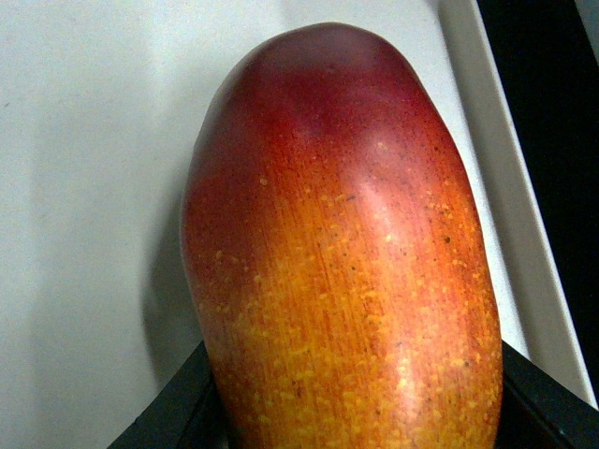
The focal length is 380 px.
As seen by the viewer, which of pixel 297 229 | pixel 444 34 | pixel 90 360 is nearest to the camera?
pixel 297 229

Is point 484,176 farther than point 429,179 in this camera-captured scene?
Yes

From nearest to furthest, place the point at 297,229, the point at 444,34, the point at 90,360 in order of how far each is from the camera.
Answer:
the point at 297,229 → the point at 90,360 → the point at 444,34

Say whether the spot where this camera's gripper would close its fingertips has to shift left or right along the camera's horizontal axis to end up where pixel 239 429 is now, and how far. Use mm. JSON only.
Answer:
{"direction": "left", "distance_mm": 21}

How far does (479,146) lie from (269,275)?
92 millimetres

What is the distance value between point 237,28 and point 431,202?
10.6 cm

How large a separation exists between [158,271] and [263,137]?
2.68 inches

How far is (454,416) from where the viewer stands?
0.060m

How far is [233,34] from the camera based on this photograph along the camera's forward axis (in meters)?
0.132

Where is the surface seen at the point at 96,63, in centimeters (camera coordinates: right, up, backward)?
(-7.2, 5.8, -12.8)

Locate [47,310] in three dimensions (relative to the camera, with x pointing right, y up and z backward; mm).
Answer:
(-76, -22, -109)

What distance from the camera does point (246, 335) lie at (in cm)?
6.2

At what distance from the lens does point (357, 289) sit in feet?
0.192

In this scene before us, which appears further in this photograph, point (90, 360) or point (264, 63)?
point (90, 360)

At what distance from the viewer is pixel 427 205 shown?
6.3 centimetres

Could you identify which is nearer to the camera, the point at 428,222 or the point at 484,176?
the point at 428,222

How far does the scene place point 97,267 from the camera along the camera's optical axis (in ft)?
0.372

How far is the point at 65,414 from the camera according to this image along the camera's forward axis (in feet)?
0.336

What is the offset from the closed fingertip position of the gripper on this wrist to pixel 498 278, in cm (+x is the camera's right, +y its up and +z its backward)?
(4.9, 0.9, -1.5)

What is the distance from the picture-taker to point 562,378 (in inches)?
4.13

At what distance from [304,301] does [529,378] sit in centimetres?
4.7

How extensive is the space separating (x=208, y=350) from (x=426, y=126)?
2.25 inches

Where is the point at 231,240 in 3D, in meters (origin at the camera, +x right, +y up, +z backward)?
(-0.013, -0.001, -0.064)

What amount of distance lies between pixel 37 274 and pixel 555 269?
0.493 ft

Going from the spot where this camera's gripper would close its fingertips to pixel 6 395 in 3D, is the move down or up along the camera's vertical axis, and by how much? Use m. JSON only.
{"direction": "down", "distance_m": 0.021}

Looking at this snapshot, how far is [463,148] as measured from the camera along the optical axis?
12.5cm

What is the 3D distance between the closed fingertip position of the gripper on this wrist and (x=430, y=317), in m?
0.042
